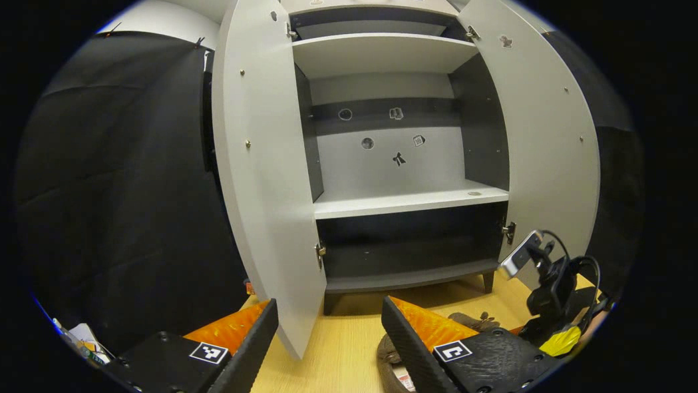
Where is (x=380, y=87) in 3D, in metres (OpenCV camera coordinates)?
(0.107, -0.397, 0.598)

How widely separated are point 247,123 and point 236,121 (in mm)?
22

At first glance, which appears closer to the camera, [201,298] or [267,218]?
[267,218]

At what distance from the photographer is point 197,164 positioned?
0.701 metres

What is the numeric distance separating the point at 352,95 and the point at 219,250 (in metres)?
0.874

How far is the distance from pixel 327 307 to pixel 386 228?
0.318m

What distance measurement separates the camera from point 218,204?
810 mm

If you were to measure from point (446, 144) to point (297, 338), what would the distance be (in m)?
0.694

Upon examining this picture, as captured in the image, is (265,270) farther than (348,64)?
No

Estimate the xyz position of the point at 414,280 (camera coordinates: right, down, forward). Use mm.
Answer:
(140, 196, 401)

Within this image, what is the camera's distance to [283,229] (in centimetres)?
25.9

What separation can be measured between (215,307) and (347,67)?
3.791 feet

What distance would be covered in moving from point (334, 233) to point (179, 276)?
62.7 centimetres

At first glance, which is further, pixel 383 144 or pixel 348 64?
pixel 383 144

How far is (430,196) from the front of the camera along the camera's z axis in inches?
17.10

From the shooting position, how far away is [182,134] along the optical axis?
2.020 feet

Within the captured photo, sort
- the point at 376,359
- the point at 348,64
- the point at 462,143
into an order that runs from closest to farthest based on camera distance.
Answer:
the point at 376,359
the point at 348,64
the point at 462,143

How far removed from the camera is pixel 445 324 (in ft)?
0.299

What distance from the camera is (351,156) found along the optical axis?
0.644m

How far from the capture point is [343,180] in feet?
2.160

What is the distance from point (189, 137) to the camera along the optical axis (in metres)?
0.650

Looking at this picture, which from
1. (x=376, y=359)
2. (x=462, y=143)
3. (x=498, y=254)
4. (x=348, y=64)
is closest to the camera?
(x=376, y=359)

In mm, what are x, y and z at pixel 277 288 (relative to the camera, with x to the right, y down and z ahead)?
(-81, 118, 212)
